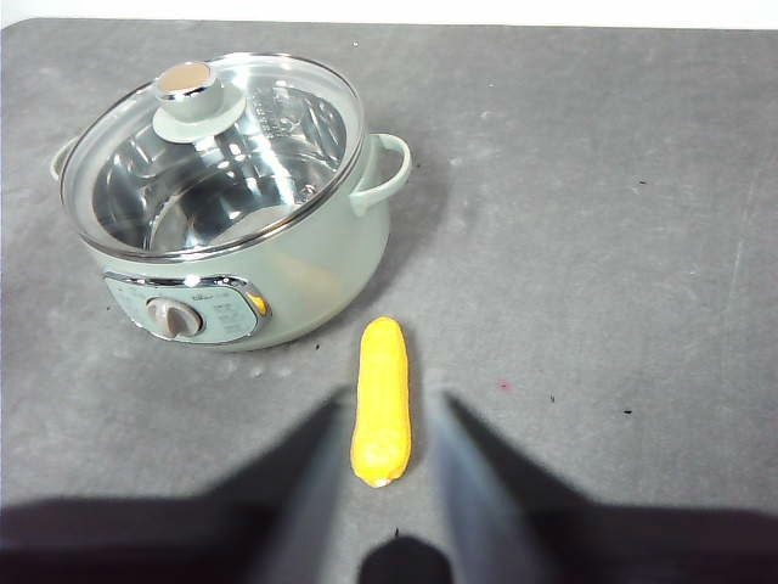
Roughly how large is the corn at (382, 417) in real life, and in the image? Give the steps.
Physical size ≈ 13.1 cm
Opposite edges: (378, 487), (390, 317)
Apparent size = sqrt((390 - 378)^2 + (487 - 317)^2) = 170 px
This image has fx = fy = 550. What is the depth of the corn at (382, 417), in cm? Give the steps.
Depth = focal length * physical size / apparent size = 550 * 13.1 / 170 = 42.4 cm
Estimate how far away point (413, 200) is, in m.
0.559
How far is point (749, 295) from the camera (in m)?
0.444
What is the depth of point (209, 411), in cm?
44.3
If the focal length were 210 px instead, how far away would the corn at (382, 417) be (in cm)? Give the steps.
Depth = focal length * physical size / apparent size = 210 * 13.1 / 170 = 16.2 cm
